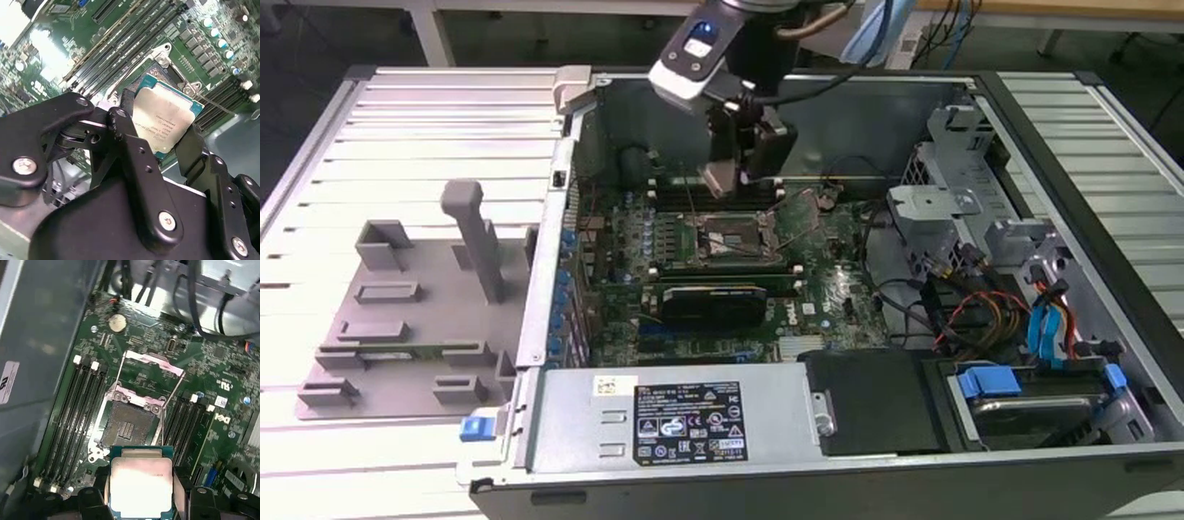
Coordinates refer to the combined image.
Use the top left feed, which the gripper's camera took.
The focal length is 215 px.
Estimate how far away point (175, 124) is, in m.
0.146
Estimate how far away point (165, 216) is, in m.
0.062
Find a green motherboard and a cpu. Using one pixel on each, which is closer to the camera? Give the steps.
Green motherboard: pixel (134, 32), depth ≈ 21.9 cm
Cpu: pixel (164, 119), depth ≈ 14.3 cm
Compare the depths: 14.3 < 21.9
Closer to the camera: cpu
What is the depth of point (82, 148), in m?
0.103
